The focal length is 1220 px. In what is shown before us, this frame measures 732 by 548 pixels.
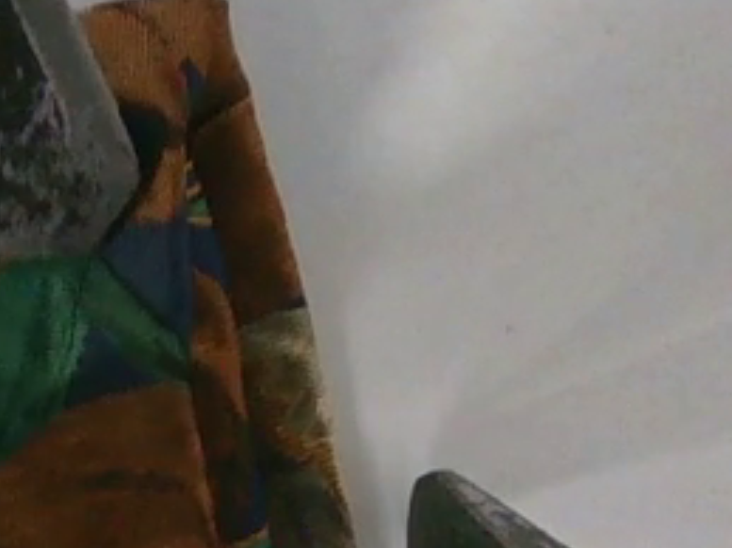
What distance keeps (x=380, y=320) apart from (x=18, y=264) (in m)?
0.05

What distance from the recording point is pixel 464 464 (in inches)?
6.14

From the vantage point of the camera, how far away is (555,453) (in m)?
0.16

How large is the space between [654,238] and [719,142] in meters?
0.01

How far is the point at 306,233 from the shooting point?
15.1 centimetres

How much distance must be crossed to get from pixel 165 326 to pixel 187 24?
0.03 m

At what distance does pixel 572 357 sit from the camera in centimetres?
15.7

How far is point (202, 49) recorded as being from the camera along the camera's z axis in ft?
0.42

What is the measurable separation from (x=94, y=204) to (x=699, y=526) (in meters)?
0.09

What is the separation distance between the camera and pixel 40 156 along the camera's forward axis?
106 mm

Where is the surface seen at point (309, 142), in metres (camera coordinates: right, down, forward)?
(-0.008, -0.016, 0.150)

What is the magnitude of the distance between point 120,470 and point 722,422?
77mm

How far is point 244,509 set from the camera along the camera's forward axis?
0.14 m

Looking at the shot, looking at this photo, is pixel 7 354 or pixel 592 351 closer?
pixel 7 354

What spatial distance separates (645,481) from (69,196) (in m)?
0.09

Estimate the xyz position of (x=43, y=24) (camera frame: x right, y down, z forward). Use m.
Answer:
(-0.026, -0.020, 0.097)

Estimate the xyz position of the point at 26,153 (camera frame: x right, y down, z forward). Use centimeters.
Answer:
(-3.0, -1.1, 10.5)

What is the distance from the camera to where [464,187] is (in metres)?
0.15

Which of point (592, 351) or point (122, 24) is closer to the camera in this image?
point (122, 24)

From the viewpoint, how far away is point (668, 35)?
0.514 feet
